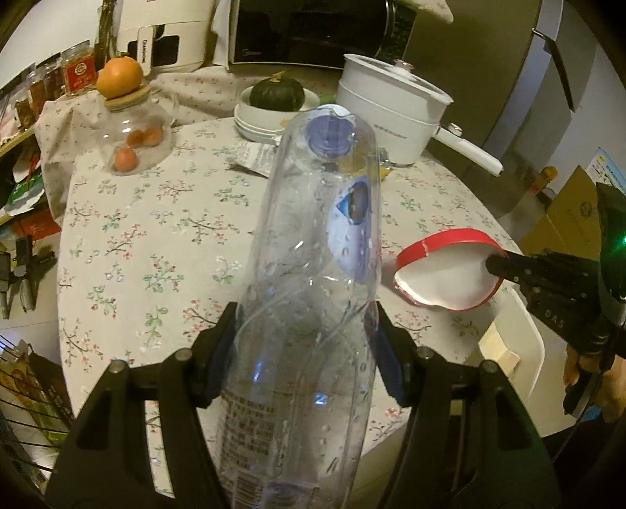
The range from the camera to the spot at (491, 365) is 60 mm.
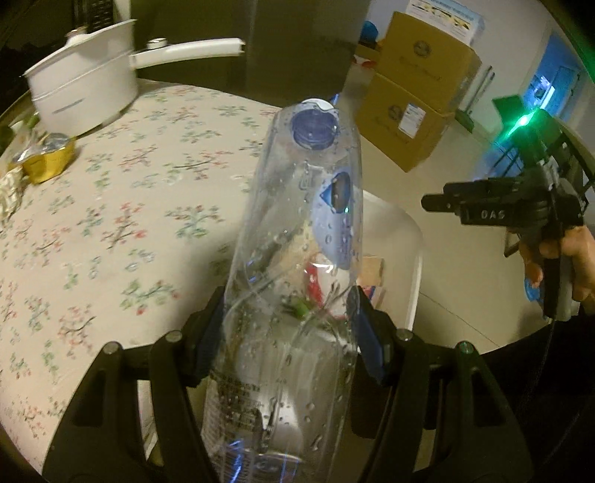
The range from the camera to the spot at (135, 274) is 164 mm.
